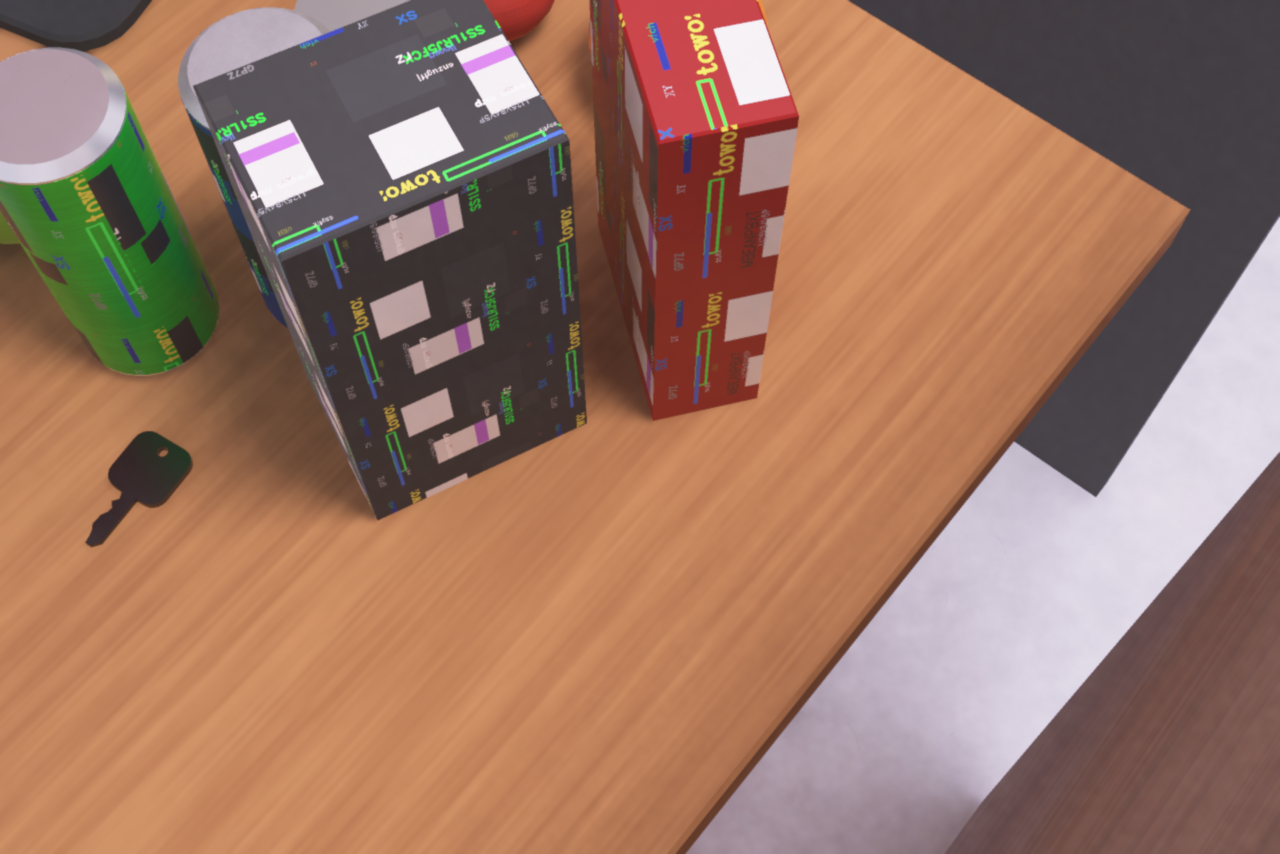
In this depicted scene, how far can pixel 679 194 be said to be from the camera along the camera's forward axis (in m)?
0.466

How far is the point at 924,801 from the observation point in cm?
136.6

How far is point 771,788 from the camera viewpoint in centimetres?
137.0

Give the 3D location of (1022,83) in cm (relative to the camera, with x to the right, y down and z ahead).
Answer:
(27.6, -24.8, 114.3)

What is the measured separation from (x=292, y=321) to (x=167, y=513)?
113 mm

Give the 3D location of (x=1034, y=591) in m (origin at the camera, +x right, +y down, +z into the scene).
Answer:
(0.362, 0.151, 1.451)

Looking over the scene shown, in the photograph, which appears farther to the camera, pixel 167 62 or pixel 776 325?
pixel 167 62

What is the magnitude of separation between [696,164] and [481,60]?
6.8 centimetres

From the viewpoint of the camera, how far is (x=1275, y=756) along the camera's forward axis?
0.666ft

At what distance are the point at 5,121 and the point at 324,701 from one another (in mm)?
217

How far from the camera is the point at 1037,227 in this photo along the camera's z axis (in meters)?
0.636

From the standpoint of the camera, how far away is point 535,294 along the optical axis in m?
0.499

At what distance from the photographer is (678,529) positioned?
0.578m

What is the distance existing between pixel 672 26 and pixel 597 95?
93 mm

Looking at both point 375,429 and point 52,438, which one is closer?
point 375,429

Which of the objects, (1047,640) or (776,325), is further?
(1047,640)

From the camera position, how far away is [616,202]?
56.1 cm
